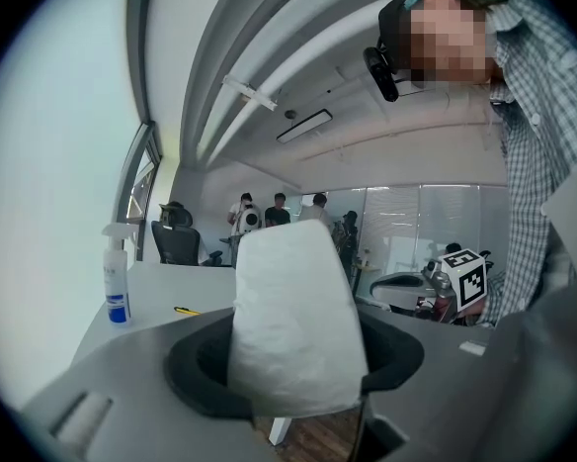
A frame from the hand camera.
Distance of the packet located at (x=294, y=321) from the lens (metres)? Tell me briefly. 0.06 m from the camera.
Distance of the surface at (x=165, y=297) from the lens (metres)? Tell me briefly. 0.41 m from the camera.
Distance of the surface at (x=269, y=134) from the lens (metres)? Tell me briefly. 3.13 m from the camera.
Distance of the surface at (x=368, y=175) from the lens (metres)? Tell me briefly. 2.86 m from the camera.
